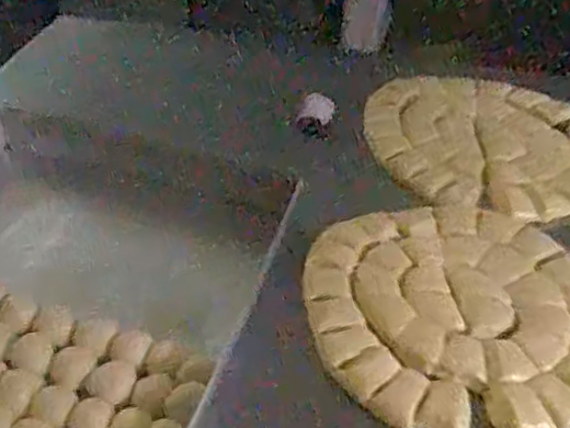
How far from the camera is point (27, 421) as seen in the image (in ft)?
1.833

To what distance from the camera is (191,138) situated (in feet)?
2.963

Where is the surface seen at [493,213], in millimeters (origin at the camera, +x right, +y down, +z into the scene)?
(231, 0, 828)

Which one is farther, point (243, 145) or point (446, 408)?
point (243, 145)

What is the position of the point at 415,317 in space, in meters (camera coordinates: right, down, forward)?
(0.124, 0.101, 0.697)

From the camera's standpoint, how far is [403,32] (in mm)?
986

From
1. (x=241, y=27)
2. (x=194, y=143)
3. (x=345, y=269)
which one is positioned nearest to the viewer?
(x=345, y=269)

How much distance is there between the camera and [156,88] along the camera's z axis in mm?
829

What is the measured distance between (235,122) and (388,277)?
315mm

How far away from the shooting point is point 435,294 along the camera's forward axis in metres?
0.720

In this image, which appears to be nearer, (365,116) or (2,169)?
(2,169)

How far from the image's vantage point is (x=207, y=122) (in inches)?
35.41

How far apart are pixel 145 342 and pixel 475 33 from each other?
0.648m

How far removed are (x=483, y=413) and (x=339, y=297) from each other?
0.537ft

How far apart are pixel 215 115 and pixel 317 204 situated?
194 mm

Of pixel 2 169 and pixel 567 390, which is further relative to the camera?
pixel 2 169

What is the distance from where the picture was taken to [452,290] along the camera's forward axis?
0.728m

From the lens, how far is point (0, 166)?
82.3 centimetres

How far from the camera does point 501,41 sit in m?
1.009

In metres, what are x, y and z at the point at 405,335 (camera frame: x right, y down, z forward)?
(0.111, 0.116, 0.681)

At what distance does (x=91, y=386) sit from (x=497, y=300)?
0.407 meters

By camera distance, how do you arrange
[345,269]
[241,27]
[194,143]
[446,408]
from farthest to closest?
1. [194,143]
2. [241,27]
3. [345,269]
4. [446,408]

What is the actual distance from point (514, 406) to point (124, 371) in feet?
1.131
